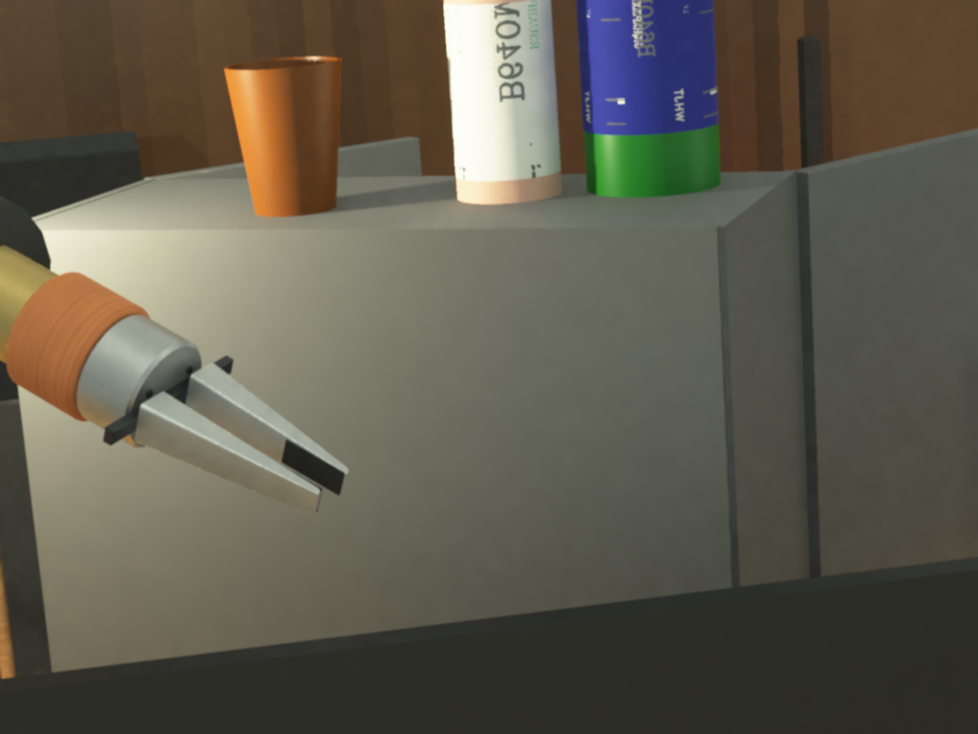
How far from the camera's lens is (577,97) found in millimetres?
4067

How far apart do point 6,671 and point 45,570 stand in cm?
20.2

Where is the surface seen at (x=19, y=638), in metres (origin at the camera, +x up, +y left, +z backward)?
(-0.269, 0.465, -2.169)

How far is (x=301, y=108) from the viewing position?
1394 mm

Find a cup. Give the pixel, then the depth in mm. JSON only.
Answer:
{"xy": [288, 132], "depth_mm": 1397}

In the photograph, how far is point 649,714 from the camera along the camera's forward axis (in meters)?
1.17

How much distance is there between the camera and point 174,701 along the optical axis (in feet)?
3.67

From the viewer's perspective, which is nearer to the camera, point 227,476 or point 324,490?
point 227,476

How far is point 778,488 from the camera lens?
1.43m

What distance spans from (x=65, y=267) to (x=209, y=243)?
0.353 ft

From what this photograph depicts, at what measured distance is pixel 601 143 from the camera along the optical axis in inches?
55.32

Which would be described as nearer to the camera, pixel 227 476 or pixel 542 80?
pixel 227 476

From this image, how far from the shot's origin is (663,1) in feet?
4.49

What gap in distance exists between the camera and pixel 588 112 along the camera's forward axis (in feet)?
4.63

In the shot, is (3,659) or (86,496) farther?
(3,659)

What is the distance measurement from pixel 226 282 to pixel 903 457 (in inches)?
20.11

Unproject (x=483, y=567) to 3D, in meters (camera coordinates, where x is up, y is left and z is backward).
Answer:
(-0.126, 0.003, -1.379)

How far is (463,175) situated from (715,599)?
1.253ft
